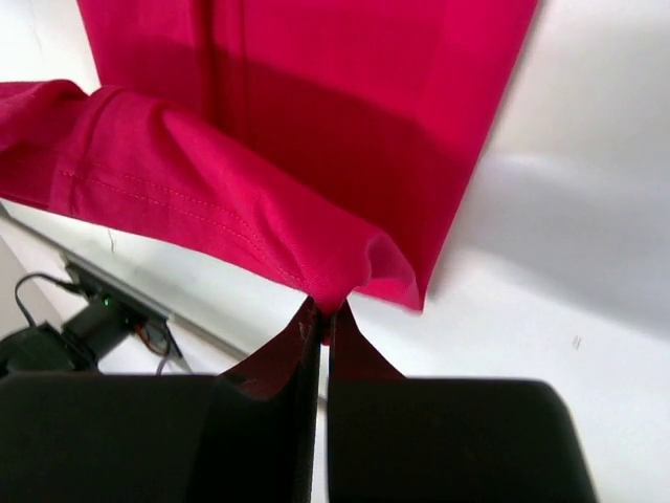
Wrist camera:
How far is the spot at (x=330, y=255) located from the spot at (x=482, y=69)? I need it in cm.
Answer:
8.3 centimetres
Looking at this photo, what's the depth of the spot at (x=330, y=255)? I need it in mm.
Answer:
138 millimetres
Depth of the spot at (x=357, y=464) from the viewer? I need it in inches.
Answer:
1.2 inches
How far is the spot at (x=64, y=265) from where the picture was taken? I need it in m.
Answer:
0.548 metres
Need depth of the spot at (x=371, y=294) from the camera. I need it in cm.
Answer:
24.0 centimetres
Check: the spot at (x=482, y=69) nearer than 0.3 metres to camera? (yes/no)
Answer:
yes
